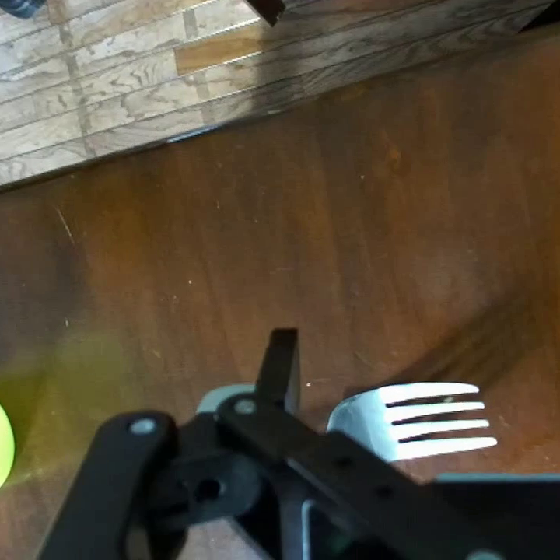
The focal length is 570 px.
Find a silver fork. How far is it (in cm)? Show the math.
Location: (362, 417)
Opposite edges: (404, 384), (415, 457)
Apparent size = √((415 - 404)² + (457 - 384)²) = 74 px
Physical size ≈ 2.7 cm
Distance = focal length × physical size / apparent size = 570 × 2.7 / 74 = 20.8 cm
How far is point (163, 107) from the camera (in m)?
1.04
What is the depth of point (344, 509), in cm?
8.1
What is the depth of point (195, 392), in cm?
23.6
